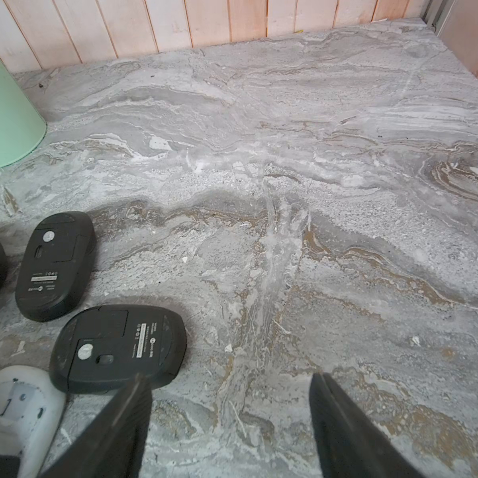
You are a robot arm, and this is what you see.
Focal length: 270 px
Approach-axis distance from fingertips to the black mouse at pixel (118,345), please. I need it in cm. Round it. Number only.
8

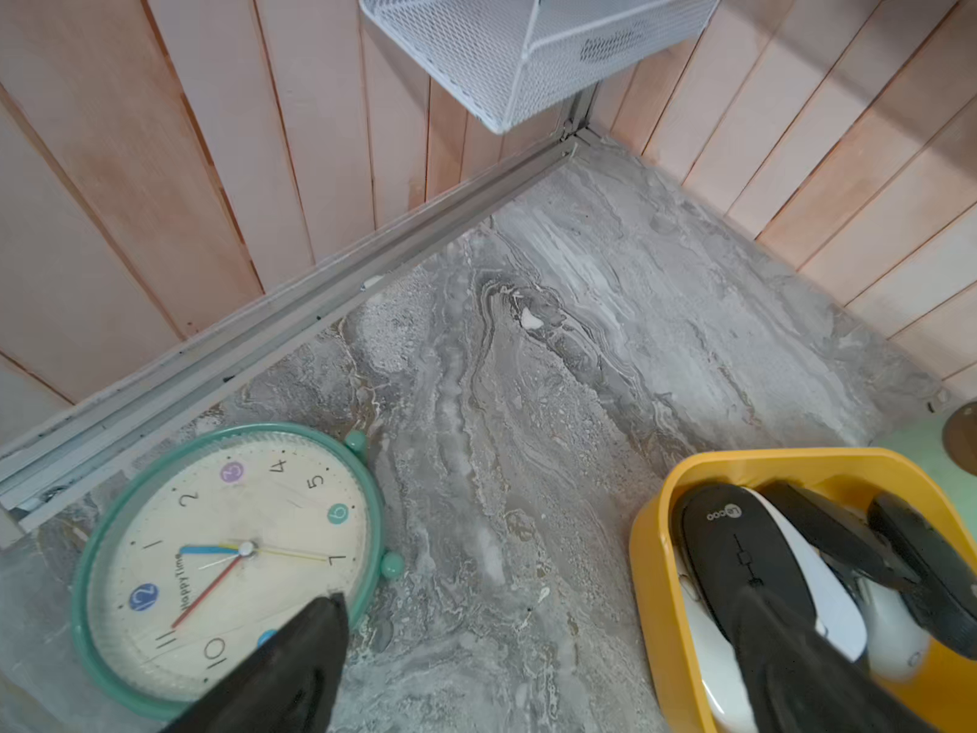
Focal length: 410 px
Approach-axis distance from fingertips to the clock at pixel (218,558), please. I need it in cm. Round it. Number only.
7

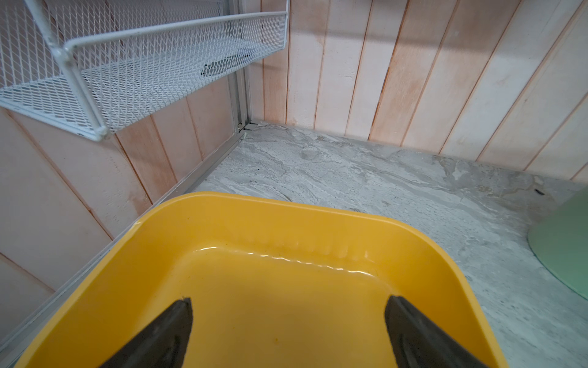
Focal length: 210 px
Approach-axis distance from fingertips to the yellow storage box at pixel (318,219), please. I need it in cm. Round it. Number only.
9

